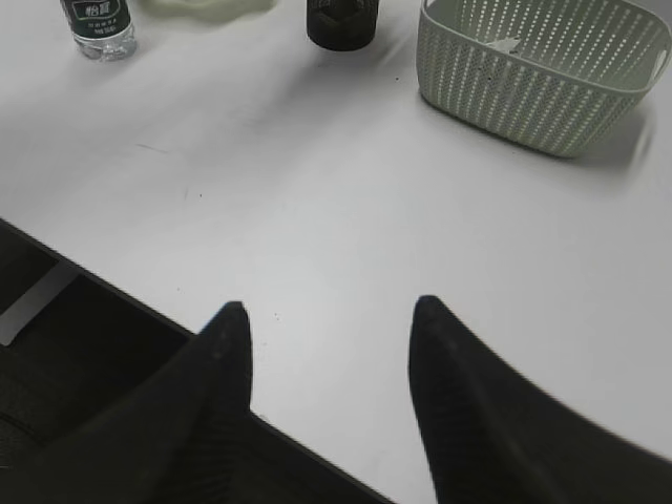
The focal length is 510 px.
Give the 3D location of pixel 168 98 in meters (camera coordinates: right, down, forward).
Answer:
(-0.161, -0.128, 0.491)

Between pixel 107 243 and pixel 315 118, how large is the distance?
0.215 metres

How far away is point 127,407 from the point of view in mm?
76

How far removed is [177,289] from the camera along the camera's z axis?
14.62 inches

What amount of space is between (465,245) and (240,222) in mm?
179

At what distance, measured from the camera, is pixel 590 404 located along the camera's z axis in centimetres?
33.6

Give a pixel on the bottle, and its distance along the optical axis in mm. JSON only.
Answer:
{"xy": [100, 23], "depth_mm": 483}

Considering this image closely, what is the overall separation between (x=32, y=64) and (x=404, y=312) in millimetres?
433

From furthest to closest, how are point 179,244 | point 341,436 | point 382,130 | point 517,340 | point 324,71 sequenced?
point 324,71
point 382,130
point 179,244
point 517,340
point 341,436

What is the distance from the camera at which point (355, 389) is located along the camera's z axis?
334 millimetres

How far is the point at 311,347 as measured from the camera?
0.349 metres

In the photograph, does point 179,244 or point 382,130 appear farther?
point 382,130

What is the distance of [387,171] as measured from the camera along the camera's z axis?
451 mm

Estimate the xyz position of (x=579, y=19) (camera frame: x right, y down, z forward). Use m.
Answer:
(0.232, -0.207, 0.502)

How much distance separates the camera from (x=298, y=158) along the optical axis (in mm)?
454

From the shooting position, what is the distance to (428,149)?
1.544 ft

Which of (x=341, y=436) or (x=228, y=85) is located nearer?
(x=341, y=436)

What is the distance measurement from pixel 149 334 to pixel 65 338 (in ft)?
0.539
